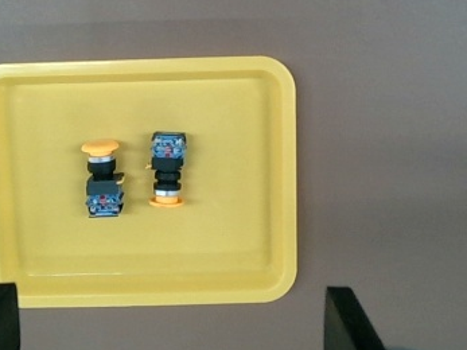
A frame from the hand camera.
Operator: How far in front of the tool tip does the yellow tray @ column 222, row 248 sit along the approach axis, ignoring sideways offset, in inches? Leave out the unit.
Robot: 16.0
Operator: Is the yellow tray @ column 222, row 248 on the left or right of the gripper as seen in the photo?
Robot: right
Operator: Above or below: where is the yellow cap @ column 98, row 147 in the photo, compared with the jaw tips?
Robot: above
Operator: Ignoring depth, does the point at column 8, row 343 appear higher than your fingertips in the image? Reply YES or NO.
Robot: NO
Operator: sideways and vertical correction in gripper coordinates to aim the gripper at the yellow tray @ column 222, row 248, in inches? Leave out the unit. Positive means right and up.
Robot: (1.0, -5.7)
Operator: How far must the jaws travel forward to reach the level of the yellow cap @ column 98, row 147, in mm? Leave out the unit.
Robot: 379
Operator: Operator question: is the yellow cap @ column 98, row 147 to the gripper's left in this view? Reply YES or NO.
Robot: YES
